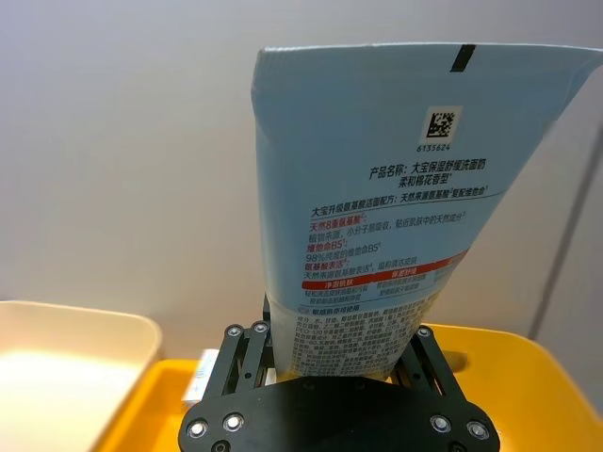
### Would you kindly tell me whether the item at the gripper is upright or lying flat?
It is upright, with its wide sealed end at the top.

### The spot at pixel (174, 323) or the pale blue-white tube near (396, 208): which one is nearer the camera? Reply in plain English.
That's the pale blue-white tube near (396, 208).

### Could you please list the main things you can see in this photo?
A printed squeeze tube, a black gripper, a yellow bin and a cream-coloured bin are in view.

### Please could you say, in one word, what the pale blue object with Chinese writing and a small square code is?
Tube

